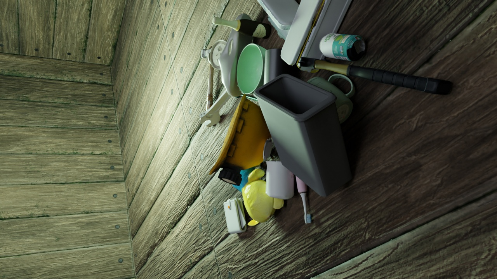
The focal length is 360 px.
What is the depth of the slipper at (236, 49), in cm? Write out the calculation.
Opposite edges: (243, 13), (227, 93)
Real span across the line of sight ≈ 26.6 cm
Span in pixels = √((243 - 227)² + (93 - 13)²) = 82 px
Distance from the camera = focal length × real span / span in pixels = 360 × 26.6 / 82 = 116.8 cm
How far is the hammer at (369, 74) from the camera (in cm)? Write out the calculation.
Opposite edges: (299, 63), (451, 89)
Real span across the line of sight ≈ 31.3 cm
Span in pixels = √((451 - 299)² + (89 - 63)²) = 154 px
Distance from the camera = focal length × real span / span in pixels = 360 × 31.3 / 154 = 73.2 cm
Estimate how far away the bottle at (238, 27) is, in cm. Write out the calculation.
Opposite edges: (213, 18), (270, 32)
Real span across the line of sight ≈ 17.7 cm
Span in pixels = √((270 - 213)² + (32 - 18)²) = 59 px
Distance from the camera = focal length × real span / span in pixels = 360 × 17.7 / 59 = 108.0 cm
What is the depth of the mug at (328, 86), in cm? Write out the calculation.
Opposite edges: (312, 77), (346, 119)
Real span across the line of sight ≈ 12.3 cm
Span in pixels = √((346 - 312)² + (119 - 77)²) = 54 px
Distance from the camera = focal length × real span / span in pixels = 360 × 12.3 / 54 = 82.0 cm
